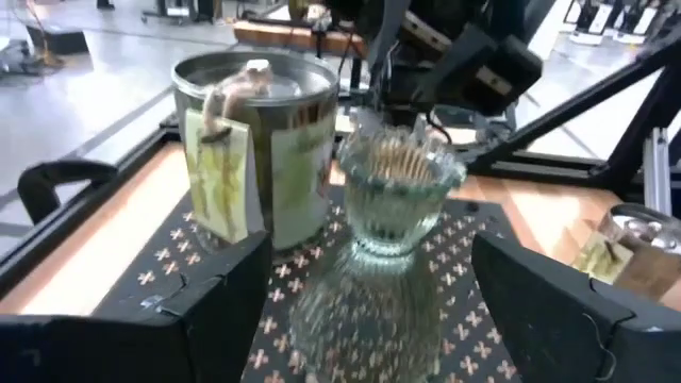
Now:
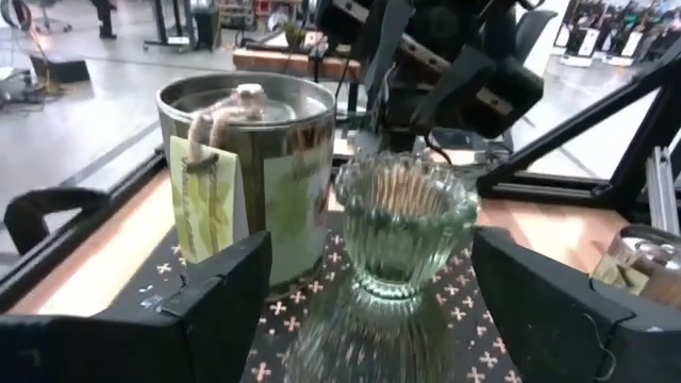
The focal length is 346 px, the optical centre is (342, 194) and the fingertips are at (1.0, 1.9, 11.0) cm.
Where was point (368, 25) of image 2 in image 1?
[371, 2]
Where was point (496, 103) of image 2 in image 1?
[495, 83]
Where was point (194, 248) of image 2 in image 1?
[208, 212]
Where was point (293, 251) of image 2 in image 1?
[297, 219]
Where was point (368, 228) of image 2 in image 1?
[365, 193]
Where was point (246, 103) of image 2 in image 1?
[254, 80]
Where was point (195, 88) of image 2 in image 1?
[206, 64]
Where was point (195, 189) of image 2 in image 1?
[209, 159]
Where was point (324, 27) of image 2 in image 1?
[328, 2]
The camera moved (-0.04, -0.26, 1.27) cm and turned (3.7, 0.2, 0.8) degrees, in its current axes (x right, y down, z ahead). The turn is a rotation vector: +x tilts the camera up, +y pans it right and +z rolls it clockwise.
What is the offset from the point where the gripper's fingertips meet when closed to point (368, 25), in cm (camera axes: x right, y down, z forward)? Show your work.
In image 1: (371, 2)
Lens distortion: small
Without the rotation = (371, 2) rotated by (-3.7, -0.2, -0.8) degrees = (366, 30)
Shift in y = 30 − 25 = 5 px, too small to triangulate
Depth by eye ≈ 27.2 cm
Right of the camera ≈ 2.0 cm
Down from the camera ≈ -13.5 cm
From the fingertips = (right, down, depth) − fingertips = (2.0, -13.5, 27.2) − (1.0, 1.9, 11.0) = (1.0, -15.4, 16.2) cm
Would the fingertips close on that exact spot? no
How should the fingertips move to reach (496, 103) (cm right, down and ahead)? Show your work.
In image 1: (495, 83)
Lens distortion: small
Without the rotation = (495, 83) rotated by (-3.7, -0.2, -0.8) degrees = (489, 105)
Shift in x = 489 − 496 = -7 px, too small to triangulate
Depth by eye ≈ 28.4 cm
Right of the camera = (x − centre x) × depth / focal length = (496 − 342) × 28.4 / 346 = 12.6 cm
Down from the camera = (y − centre y) × depth / focal length = (103 − 194) × 28.4 / 346 = -7.5 cm
From the fingertips = (right, down, depth) − fingertips = (12.6, -7.5, 28.4) − (1.0, 1.9, 11.0) = (11.6, -9.4, 17.4) cm
Would the fingertips close on that exact spot? no
